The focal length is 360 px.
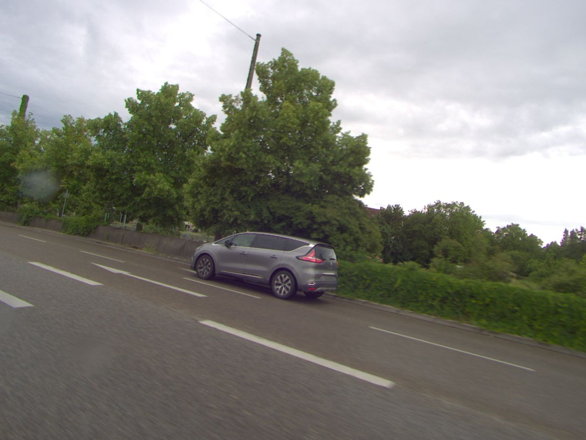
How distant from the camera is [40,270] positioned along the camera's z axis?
8.17 m

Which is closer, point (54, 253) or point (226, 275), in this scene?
point (226, 275)

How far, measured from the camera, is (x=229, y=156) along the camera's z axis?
45.8 feet

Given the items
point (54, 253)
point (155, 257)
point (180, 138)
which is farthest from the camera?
point (180, 138)

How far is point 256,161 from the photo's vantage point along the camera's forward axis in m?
14.3

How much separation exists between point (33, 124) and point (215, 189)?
2926 cm

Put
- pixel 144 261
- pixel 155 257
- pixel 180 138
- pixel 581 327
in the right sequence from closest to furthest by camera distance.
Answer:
1. pixel 581 327
2. pixel 144 261
3. pixel 155 257
4. pixel 180 138

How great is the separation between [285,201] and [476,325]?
794cm

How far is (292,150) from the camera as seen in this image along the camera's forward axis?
596 inches

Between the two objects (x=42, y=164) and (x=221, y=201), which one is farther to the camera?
(x=42, y=164)

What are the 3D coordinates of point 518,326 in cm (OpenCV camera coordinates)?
(571, 259, 896)

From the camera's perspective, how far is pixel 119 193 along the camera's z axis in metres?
20.4

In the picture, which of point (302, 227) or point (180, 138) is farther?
point (180, 138)

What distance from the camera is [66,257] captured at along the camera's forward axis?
11116 millimetres

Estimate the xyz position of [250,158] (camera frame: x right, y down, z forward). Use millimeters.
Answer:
(-1644, -2270, 14067)

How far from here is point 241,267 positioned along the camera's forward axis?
10276 mm

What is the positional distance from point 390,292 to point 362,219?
4.15 m

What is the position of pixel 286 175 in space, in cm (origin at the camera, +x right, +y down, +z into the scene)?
(-27, -199, 1679)

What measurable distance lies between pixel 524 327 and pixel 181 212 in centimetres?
1694

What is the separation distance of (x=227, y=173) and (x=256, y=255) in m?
6.28

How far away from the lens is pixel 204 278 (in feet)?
37.9

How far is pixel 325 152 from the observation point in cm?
1435

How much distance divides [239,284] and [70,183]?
70.6 ft
